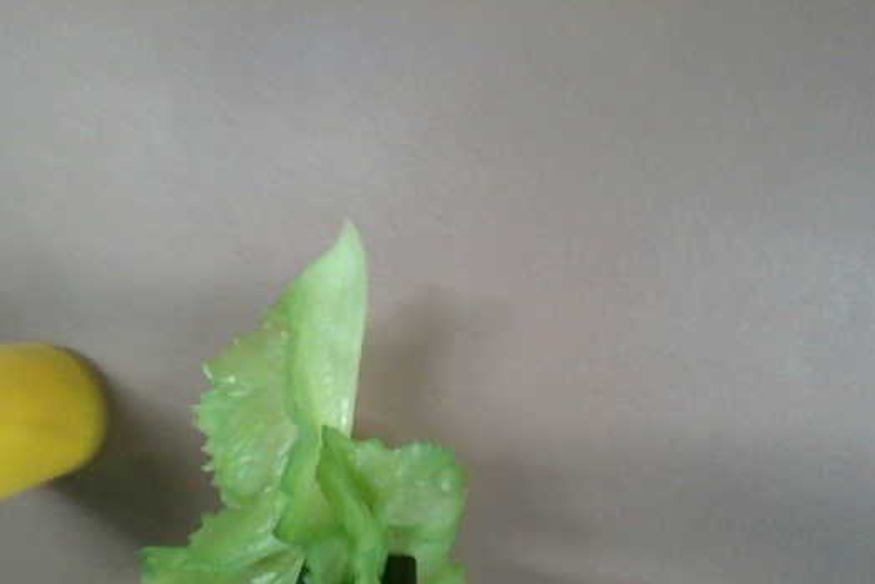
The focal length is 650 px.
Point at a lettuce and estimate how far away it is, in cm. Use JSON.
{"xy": [318, 499], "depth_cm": 14.4}
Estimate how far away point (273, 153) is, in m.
0.20
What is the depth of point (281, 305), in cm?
16.2
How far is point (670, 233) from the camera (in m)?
0.19
